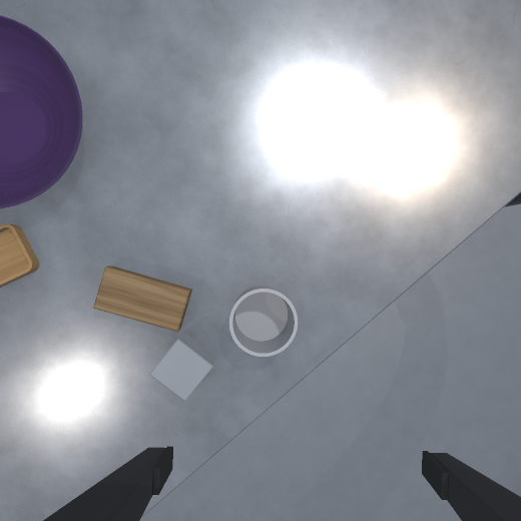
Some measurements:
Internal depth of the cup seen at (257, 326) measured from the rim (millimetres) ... 53
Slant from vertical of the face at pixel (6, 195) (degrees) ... 47
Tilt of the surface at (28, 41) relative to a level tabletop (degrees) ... 52
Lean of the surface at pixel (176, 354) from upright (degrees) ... 90
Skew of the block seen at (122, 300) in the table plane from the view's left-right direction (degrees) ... 17
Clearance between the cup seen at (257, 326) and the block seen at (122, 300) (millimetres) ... 44
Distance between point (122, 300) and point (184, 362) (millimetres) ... 85
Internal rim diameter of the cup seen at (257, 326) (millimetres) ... 56
